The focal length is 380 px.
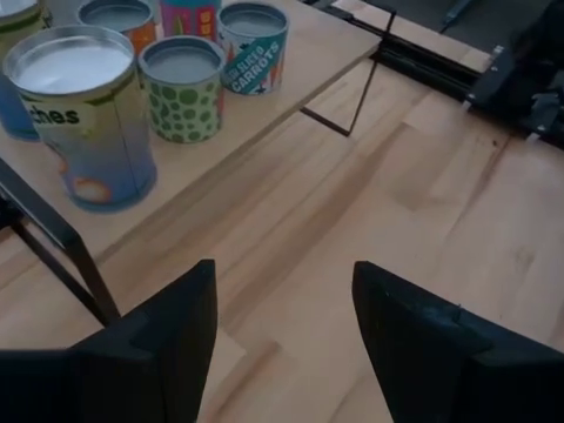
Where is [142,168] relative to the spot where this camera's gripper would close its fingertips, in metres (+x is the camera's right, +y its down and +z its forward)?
(-0.097, -0.049, 0.142)

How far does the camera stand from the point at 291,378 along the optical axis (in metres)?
0.35

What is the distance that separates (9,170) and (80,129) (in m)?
0.07

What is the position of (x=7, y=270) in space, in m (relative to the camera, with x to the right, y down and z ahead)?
(-0.287, 0.062, 0.376)

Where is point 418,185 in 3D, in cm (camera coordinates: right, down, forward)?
(18.2, -3.5, 52.3)

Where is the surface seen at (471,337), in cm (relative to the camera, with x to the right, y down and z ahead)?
(3.2, 2.1, 6.5)

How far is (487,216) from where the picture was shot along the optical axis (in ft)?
1.65

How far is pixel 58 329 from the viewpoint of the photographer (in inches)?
13.69

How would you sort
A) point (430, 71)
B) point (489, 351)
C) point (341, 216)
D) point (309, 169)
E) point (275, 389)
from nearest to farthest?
1. point (489, 351)
2. point (275, 389)
3. point (341, 216)
4. point (309, 169)
5. point (430, 71)

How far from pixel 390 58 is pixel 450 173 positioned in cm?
26.4

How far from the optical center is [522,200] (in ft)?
1.74

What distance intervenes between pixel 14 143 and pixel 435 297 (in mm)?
321

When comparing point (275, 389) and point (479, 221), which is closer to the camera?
point (275, 389)

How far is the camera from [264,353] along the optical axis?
0.36m

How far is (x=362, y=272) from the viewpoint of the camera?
0.10m

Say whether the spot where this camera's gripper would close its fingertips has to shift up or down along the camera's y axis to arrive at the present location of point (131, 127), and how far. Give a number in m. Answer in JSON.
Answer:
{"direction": "up", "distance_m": 0.071}

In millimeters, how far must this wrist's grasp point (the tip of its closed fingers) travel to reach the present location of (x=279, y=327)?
286

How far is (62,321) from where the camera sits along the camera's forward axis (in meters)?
0.35

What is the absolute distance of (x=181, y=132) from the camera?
0.29 m

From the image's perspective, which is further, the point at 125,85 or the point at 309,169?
the point at 309,169

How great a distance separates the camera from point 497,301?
43.0 centimetres

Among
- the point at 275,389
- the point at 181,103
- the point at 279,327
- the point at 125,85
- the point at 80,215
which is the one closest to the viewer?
the point at 125,85

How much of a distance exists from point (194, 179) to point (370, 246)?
9.69 inches

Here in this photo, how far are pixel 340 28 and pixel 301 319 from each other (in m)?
0.33

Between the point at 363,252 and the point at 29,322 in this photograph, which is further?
the point at 363,252

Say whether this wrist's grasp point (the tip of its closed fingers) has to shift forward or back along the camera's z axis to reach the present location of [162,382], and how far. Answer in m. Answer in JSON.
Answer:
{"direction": "back", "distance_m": 0.053}

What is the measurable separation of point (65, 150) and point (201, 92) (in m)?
0.10
